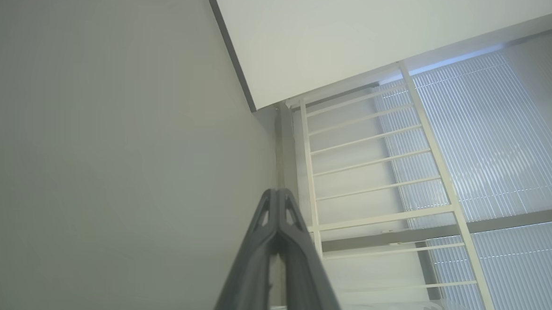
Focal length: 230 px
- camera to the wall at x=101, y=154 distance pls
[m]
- 0.617 m
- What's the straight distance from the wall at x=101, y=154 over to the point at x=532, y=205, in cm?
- 175.3 cm
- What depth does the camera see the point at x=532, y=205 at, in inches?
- 39.7 in
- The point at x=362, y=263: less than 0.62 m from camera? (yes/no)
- No
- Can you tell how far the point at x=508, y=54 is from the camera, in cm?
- 127.2 cm
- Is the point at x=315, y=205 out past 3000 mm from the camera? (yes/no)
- No
